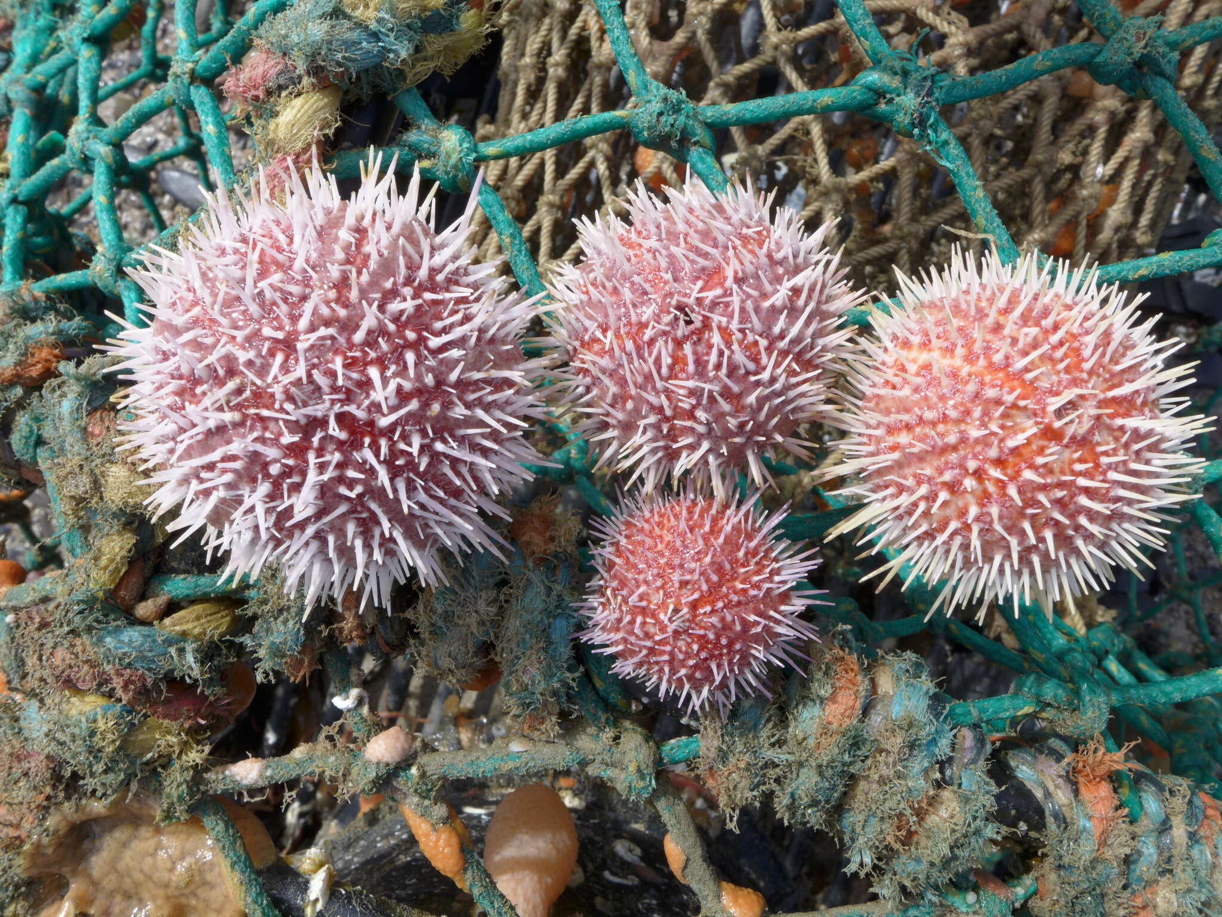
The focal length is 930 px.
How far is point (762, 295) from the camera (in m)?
0.200
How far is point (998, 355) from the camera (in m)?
0.191
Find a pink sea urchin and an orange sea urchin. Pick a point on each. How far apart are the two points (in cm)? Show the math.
Pink sea urchin: at (332, 383), depth ≈ 18.0 cm
Orange sea urchin: at (1013, 431), depth ≈ 18.8 cm
Offset in the image plane ≈ 13.6 cm
Depth offset = 18.8 − 18.0 = 0.8 cm
Distance = √(offset in the image plane² + depth offset²) = √(13.6² + 0.8²) = 13.6 cm
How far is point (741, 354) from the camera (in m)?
0.196
